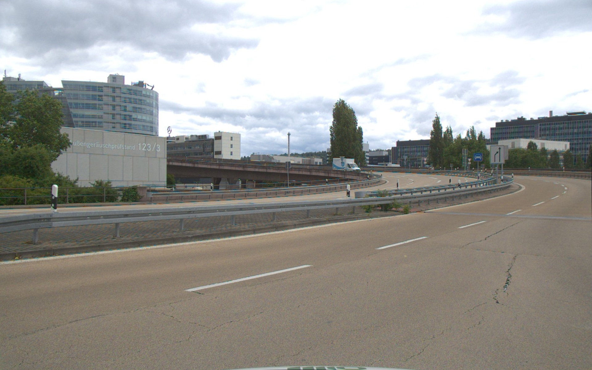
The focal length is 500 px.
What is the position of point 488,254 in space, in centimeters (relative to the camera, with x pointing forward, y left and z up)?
(1104, -417, -154)

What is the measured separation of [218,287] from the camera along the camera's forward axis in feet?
23.5

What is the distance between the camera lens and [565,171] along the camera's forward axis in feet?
220

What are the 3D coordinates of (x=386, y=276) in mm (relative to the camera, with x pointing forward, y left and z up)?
(8422, -1442, -1515)

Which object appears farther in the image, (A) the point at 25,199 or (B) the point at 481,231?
(A) the point at 25,199

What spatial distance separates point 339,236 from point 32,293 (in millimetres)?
8984

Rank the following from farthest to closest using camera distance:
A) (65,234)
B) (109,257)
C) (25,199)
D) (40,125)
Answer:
(40,125) → (25,199) → (65,234) → (109,257)

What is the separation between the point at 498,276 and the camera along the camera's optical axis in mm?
8588

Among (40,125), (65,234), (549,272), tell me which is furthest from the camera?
(40,125)

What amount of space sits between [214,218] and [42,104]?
50.2m

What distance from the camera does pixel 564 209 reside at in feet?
76.6

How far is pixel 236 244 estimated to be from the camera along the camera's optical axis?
12.0m

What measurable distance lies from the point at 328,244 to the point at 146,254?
446cm

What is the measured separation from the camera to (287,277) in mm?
8267

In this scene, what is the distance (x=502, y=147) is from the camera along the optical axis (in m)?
45.2

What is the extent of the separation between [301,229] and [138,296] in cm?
933

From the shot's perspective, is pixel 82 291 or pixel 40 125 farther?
pixel 40 125

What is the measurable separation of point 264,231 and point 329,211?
6493mm

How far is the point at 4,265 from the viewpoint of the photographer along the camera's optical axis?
8596mm

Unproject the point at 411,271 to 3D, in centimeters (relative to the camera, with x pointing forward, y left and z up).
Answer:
(891, -198, -153)

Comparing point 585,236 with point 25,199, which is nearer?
point 585,236

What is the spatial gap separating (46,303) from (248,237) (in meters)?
7.60

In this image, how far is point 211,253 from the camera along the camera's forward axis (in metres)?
10.6
